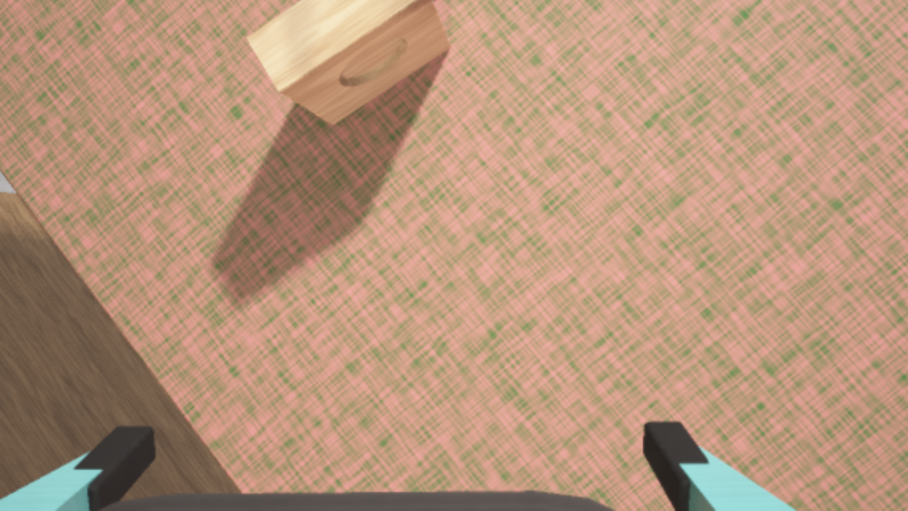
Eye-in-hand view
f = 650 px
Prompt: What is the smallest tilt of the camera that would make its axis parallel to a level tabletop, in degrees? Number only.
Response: 83

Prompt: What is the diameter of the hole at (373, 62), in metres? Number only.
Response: 0.031

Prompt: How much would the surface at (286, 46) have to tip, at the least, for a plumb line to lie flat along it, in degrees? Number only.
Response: 90

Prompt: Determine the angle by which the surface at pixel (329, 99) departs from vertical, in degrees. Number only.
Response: 0

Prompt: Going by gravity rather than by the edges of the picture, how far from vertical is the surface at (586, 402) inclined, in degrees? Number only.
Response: 90

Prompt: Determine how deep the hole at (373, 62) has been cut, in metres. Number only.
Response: 0.004

